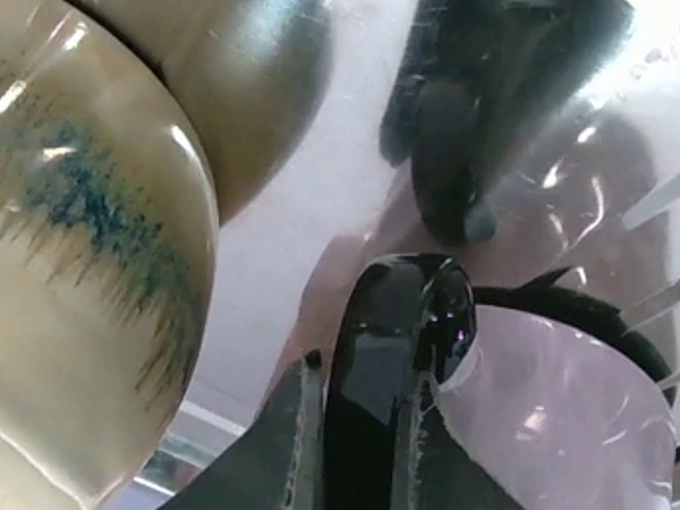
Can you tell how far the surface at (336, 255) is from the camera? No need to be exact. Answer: Close to 0.18 metres.
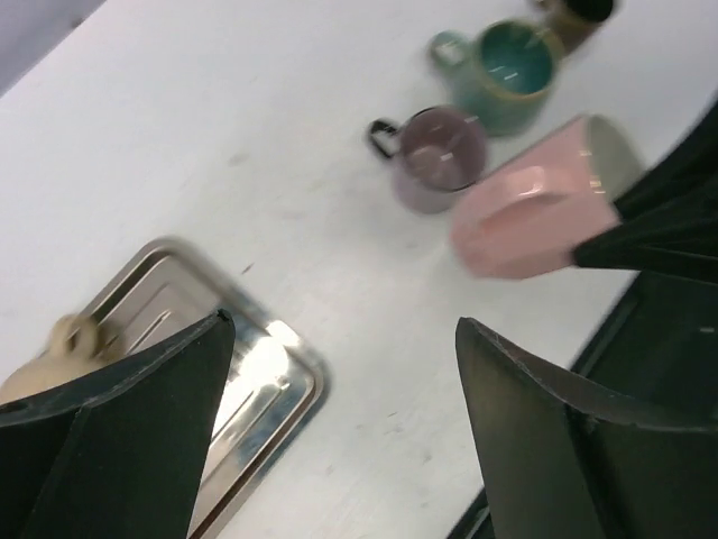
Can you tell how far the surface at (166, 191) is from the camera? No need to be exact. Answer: Close to 0.50 metres.
